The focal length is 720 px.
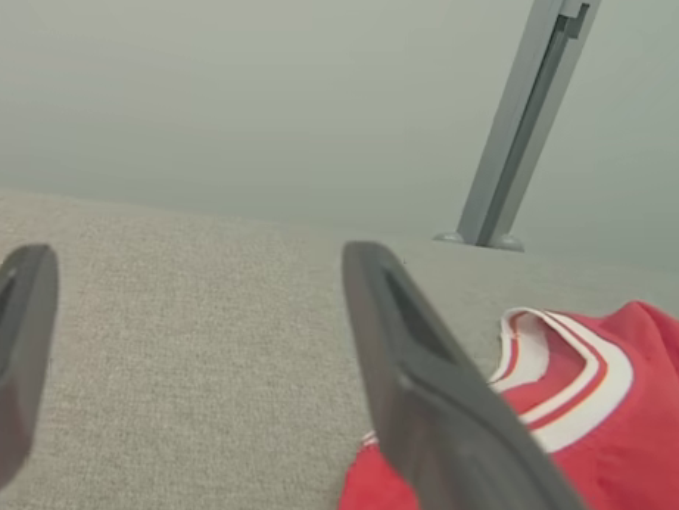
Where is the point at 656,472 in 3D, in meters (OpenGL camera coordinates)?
(0.104, -0.072, -0.262)

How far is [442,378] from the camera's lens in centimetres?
8.1

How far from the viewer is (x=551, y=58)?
76.4 cm

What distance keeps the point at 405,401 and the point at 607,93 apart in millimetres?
779

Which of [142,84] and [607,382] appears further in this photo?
[142,84]

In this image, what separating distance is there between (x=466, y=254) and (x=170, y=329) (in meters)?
0.233

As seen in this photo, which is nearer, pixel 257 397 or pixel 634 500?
pixel 634 500

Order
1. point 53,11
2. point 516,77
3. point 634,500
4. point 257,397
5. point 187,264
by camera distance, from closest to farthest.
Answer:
point 634,500 → point 257,397 → point 187,264 → point 53,11 → point 516,77

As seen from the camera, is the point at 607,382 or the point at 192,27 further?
the point at 192,27

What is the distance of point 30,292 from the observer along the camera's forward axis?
88 mm

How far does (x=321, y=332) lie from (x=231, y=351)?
0.165ft

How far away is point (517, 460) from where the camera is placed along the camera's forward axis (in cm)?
7.4

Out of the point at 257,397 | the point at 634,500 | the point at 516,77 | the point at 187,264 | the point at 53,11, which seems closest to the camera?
the point at 634,500

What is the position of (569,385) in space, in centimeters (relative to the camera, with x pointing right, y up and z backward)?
(8.9, -5.1, -30.7)

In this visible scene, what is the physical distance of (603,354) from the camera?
0.333m

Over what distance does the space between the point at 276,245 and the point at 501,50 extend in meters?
0.409

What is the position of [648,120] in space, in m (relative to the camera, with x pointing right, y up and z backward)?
(0.322, 0.143, -0.812)

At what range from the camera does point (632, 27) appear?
75.8cm

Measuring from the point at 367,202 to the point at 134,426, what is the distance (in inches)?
21.47

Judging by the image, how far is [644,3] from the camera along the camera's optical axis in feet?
2.460

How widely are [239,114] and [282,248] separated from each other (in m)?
0.319

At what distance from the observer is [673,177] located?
850 millimetres

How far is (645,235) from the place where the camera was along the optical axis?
0.882 m
